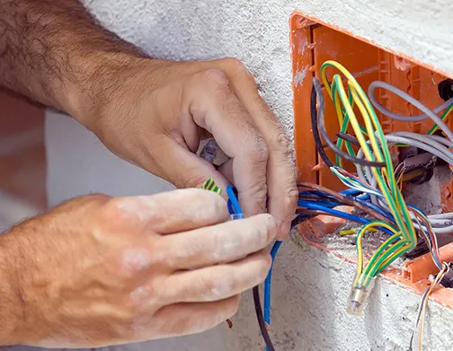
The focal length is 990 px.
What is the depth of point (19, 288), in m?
0.584
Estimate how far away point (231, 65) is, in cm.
66.9
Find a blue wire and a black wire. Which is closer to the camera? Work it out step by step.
Blue wire: pixel (269, 283), depth ≈ 65.5 cm
Black wire: pixel (324, 131), depth ≈ 56.4 cm
Depths: 56.4 < 65.5
Closer: black wire
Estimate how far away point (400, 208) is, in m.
0.576
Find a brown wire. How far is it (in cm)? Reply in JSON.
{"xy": [345, 200], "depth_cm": 62.0}
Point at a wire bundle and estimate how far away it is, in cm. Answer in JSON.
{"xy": [377, 171], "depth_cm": 57.4}
